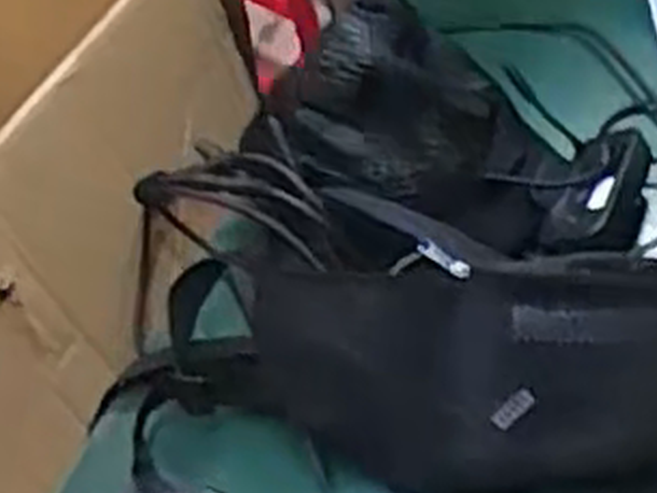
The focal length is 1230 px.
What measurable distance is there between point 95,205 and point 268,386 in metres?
0.147

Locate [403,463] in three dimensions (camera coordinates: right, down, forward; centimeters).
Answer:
(4.0, 11.5, 65.1)

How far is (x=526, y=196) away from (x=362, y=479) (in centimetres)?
19.5

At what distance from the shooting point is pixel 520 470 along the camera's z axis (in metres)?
0.631

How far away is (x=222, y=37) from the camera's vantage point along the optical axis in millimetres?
823

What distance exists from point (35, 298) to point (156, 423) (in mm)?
96

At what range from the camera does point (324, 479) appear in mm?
669

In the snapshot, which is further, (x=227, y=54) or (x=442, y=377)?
(x=227, y=54)

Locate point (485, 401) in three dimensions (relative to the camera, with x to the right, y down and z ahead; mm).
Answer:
(82, 81, 636)

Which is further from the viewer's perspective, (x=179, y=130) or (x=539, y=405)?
(x=179, y=130)

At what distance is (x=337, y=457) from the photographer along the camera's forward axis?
668 millimetres

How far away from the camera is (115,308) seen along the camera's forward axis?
0.741 metres

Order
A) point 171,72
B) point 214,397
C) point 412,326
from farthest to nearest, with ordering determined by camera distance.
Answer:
point 171,72, point 214,397, point 412,326

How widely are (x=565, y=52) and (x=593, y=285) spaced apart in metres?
0.272

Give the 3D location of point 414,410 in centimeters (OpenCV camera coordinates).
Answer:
(4.5, 8.5, 64.3)

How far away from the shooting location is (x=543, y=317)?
0.639 m

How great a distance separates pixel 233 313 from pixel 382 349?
140 mm

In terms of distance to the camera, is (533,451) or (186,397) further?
(186,397)

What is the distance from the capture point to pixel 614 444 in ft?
2.075

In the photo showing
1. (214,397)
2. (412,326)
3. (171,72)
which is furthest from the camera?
(171,72)

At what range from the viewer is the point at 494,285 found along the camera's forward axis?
63.3 centimetres

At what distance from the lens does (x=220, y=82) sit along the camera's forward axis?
2.698 feet

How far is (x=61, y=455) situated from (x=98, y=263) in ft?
0.363
